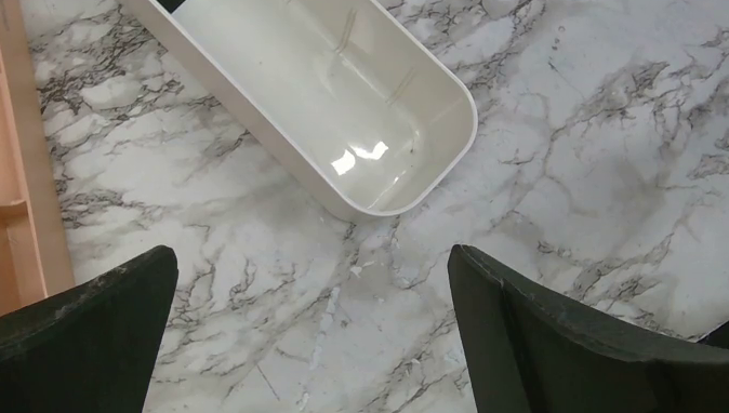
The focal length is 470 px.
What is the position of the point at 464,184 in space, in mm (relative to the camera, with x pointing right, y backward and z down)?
(76, -362, -17)

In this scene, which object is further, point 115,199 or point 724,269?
point 724,269

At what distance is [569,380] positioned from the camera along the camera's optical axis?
0.079 m

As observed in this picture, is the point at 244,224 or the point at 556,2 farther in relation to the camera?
the point at 556,2

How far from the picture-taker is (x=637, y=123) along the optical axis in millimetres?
400

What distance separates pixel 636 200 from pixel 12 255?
45.3 centimetres

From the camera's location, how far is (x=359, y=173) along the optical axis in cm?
34.6

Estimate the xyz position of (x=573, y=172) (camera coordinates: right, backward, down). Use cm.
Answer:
(16.7, -38.2, -2.7)

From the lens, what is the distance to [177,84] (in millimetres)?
328

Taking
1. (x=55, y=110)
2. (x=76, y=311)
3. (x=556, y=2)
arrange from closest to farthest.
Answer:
1. (x=76, y=311)
2. (x=55, y=110)
3. (x=556, y=2)

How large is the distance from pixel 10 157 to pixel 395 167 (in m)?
0.255

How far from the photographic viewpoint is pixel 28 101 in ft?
0.953

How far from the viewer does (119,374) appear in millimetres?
105

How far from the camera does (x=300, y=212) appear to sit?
33.4 cm

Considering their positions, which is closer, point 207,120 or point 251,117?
point 251,117

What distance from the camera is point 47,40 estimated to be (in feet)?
1.028

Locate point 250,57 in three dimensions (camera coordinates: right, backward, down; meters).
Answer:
(-0.084, -0.339, -0.110)

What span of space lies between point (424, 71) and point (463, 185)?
0.333ft

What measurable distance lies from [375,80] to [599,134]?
0.192 metres

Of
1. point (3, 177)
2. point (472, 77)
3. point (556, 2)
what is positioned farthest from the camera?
point (556, 2)

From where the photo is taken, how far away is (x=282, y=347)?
1.052ft

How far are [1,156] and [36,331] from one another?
268 millimetres

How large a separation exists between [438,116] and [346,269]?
0.125 m
